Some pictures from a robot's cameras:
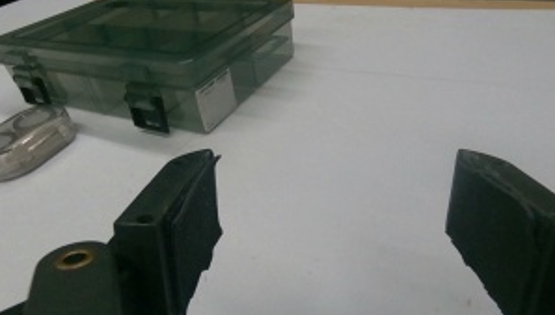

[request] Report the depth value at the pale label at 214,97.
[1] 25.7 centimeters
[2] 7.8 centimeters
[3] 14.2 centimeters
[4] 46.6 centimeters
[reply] 1
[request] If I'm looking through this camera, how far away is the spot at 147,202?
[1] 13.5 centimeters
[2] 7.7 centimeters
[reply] 2
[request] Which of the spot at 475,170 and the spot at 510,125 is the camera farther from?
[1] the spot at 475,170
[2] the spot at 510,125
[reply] 2
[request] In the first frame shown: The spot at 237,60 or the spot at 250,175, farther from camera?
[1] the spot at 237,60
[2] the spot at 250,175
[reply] 1
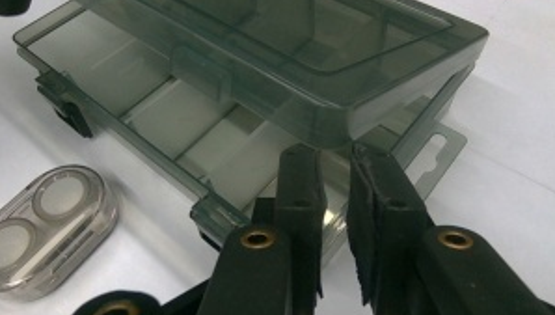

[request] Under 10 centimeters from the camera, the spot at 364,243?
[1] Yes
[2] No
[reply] 1
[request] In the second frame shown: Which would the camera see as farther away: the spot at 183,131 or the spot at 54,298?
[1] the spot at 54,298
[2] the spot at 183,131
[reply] 2
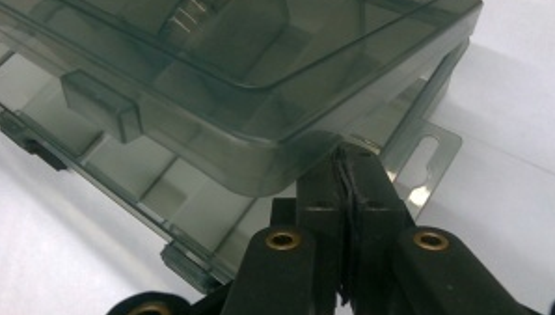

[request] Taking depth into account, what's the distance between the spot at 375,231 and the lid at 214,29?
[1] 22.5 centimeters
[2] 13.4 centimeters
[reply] 2
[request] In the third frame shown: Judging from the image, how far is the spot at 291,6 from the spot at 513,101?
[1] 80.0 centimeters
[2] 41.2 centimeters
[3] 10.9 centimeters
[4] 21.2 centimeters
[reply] 3
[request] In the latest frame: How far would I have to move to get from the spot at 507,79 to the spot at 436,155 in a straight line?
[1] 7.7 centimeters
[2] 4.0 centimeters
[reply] 1
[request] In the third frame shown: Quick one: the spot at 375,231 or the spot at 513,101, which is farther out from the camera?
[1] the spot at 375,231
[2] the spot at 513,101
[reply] 2
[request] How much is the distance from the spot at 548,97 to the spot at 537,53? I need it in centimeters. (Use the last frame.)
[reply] 2.6 centimeters
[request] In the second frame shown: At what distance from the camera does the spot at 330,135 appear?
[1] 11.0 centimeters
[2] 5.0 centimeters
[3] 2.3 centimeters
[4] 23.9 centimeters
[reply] 1
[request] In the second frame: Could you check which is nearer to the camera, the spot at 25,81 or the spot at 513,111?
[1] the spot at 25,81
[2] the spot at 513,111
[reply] 2
